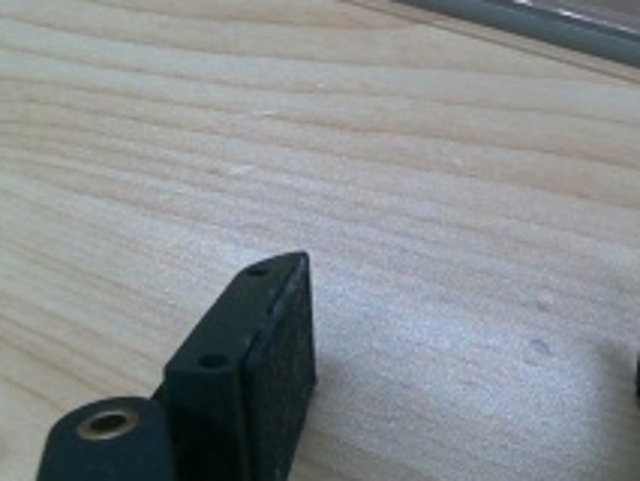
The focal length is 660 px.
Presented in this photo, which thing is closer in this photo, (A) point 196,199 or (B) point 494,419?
(B) point 494,419

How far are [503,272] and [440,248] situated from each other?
1.2 cm

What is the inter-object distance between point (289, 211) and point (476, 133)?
41mm

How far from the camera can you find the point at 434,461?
98mm

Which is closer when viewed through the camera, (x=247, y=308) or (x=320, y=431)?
(x=247, y=308)

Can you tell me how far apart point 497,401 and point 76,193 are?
9.0 cm

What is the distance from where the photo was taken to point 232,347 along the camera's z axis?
0.232 feet

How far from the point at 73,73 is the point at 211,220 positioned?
0.054 metres

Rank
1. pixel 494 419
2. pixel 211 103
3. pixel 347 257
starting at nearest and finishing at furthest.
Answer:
1. pixel 494 419
2. pixel 347 257
3. pixel 211 103

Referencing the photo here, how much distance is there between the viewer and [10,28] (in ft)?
0.545

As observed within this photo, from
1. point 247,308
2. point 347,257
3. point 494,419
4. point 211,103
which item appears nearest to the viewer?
point 247,308

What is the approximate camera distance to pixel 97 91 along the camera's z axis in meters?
0.151

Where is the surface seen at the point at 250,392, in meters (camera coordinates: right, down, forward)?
(-0.007, 0.016, 0.068)

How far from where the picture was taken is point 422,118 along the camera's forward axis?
0.446ft

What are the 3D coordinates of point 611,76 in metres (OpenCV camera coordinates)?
(0.063, -0.036, 0.136)

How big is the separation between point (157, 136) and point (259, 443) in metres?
0.088

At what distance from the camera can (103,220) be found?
132 millimetres

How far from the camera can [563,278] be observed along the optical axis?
11.1 centimetres

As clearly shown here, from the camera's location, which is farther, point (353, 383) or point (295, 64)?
point (295, 64)

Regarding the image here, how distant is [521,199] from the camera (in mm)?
122

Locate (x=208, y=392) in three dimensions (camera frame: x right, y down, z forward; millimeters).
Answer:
(-11, 15, 67)

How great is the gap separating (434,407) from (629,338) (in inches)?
1.40

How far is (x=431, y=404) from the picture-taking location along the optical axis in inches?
4.04
